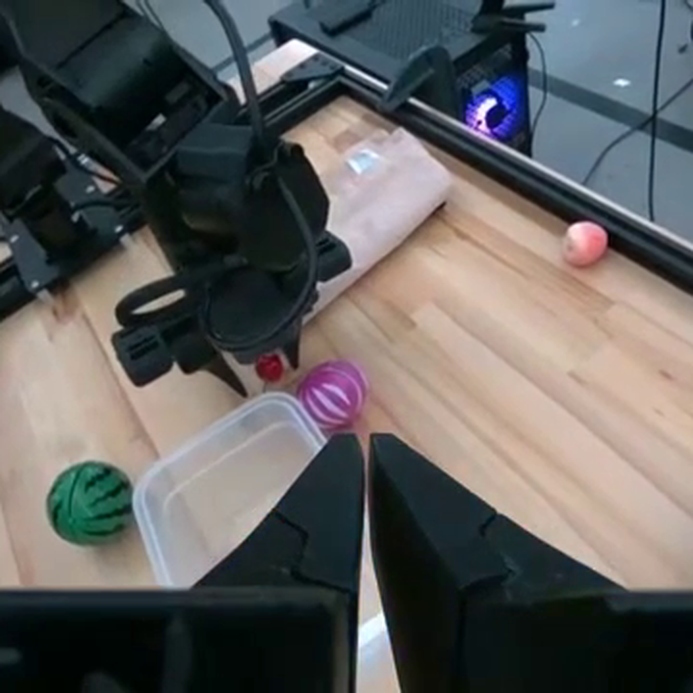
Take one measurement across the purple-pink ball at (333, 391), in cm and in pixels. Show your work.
True size ≈ 4.6 cm
Opposite edges: (311, 369), (356, 414)
Apparent size = √((356 - 311)² + (414 - 369)²) = 64 px
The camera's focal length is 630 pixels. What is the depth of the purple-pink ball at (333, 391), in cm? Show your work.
Depth = focal length · true size / apparent size = 630 · 4.6 / 64 = 45.3 cm
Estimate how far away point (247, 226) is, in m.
0.327
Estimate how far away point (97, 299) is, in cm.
65.3
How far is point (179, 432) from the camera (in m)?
0.514
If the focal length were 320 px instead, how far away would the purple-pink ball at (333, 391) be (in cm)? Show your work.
Depth = focal length · true size / apparent size = 320 · 4.6 / 64 = 23.0 cm
